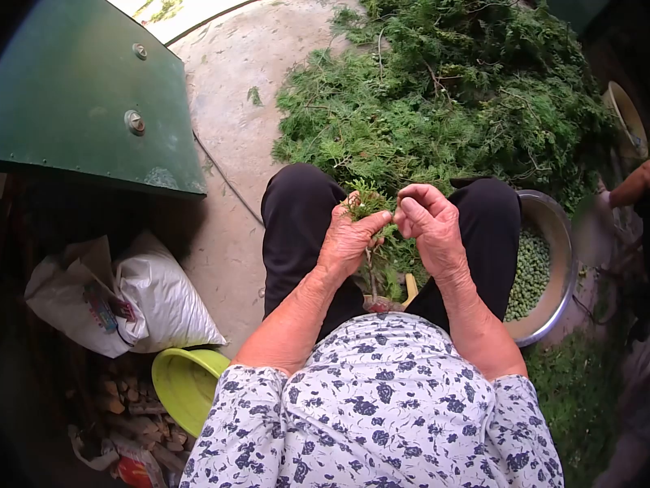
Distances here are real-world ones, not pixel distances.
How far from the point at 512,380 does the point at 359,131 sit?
2.062 feet

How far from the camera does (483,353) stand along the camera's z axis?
26.2 cm

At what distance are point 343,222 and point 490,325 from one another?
0.243 m

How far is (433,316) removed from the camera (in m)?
0.362

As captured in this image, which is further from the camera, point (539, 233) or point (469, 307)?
point (539, 233)

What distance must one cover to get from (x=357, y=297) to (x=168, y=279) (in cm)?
62.6

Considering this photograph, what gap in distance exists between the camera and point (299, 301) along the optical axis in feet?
1.024

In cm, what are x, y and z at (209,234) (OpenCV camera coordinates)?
(-42.9, -3.3, 85.4)

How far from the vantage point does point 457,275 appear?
27.3cm

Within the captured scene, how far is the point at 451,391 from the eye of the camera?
0.652 feet

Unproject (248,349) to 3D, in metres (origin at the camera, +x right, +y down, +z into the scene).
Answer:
(-0.104, 0.140, 0.302)

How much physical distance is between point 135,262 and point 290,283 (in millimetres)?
592

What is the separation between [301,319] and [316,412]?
0.128m

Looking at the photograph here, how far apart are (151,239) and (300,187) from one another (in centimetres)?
77.3

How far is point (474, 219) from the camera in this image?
30.5 cm

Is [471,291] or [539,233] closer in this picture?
[471,291]

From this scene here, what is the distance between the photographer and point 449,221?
0.901ft

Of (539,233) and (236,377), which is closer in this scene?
(236,377)

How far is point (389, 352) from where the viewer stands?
27.4cm

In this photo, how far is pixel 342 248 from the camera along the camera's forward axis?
307 millimetres

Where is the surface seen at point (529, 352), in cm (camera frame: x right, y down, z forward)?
(77.1, 41.8, 64.2)
